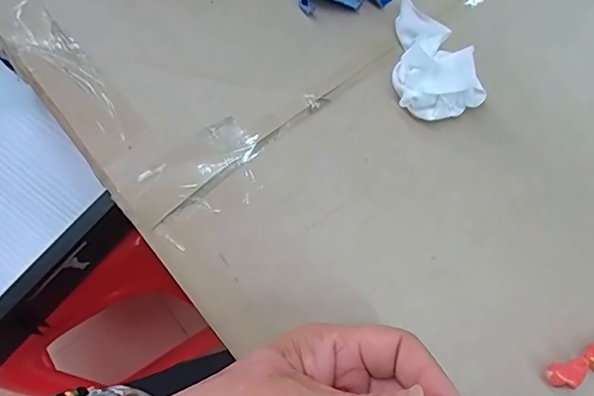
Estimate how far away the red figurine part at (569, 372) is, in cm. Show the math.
Endpoints: (544, 378), (589, 367)
True size ≈ 2.3 cm
Size in pixels = √((589 − 544)² + (378 − 367)²) = 46 px
Focal length ≈ 500 px
Distance from the camera = focal length × true size ÷ size in pixels = 500 × 2.3 ÷ 46 = 25.0 cm
